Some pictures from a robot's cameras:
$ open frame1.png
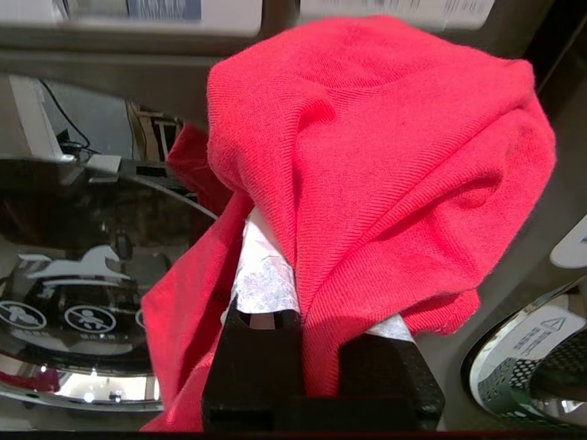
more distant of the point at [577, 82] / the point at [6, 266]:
The point at [6, 266].
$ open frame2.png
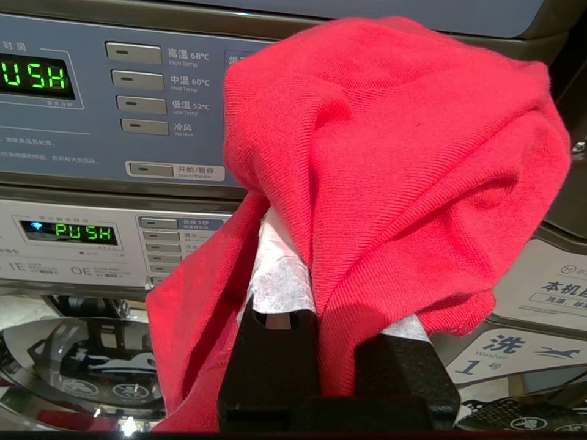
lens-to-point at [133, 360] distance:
21.3 in.
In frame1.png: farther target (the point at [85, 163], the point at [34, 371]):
The point at [34, 371].
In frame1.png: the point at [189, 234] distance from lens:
13.3 in.
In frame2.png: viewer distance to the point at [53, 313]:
16.9 in.
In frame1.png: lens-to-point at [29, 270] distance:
14.3 in.
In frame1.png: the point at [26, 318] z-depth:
16.5 in.
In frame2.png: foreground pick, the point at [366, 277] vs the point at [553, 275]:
The point at [366, 277].
